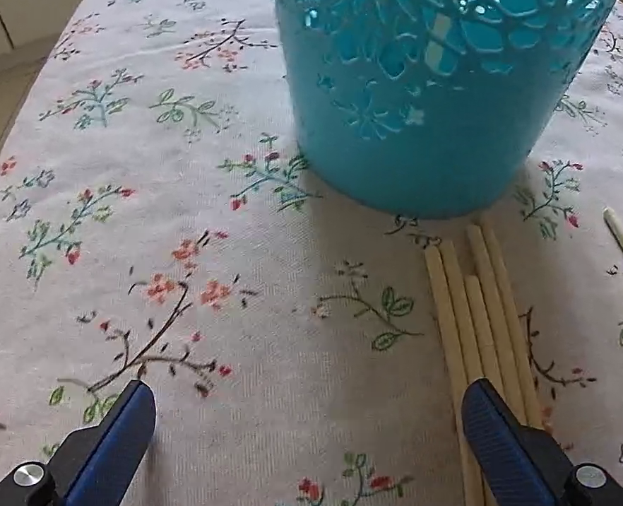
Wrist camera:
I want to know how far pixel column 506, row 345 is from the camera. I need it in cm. It's about 12.8 cm away.
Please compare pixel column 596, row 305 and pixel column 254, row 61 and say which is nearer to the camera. Pixel column 596, row 305, by the look of it.
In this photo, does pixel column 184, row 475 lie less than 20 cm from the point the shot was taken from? yes
